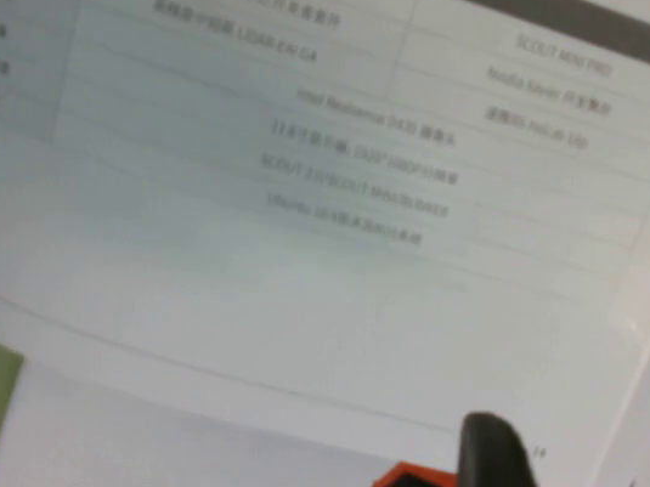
Please tell me the depth of the spot at (283, 220) as seen from the camera.
=> About 162 mm from the camera.
I'm trying to figure out if the spot at (134, 434) or the spot at (54, 129) is closer to the camera. Which?
=> The spot at (54, 129) is in front.
Tell me the distance from the viewpoint to the spot at (349, 88).
=> That's 155 mm.
How far away from the viewer does the spot at (222, 300) sit?
=> Maybe 168 mm.
How far are the spot at (222, 300) and the spot at (134, 434) from each other?
=> Approximately 53 mm.
Please tell me the depth of the spot at (156, 267) as seen from the camera.
=> That's 167 mm.
